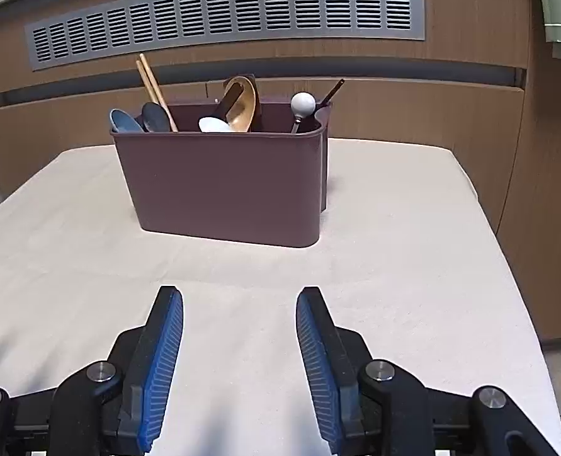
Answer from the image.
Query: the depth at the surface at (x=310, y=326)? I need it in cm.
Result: The camera is 10.4 centimeters from the surface at (x=310, y=326).
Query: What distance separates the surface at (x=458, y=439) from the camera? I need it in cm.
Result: 7.0 centimeters or so.
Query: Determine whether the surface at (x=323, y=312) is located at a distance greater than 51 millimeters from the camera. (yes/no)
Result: yes
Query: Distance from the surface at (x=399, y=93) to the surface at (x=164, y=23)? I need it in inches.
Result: That's roughly 12.6 inches.
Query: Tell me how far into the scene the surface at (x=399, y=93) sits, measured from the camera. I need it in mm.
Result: It's about 459 millimeters away.
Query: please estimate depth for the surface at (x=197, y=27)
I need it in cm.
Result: Looks like 44.2 centimeters.
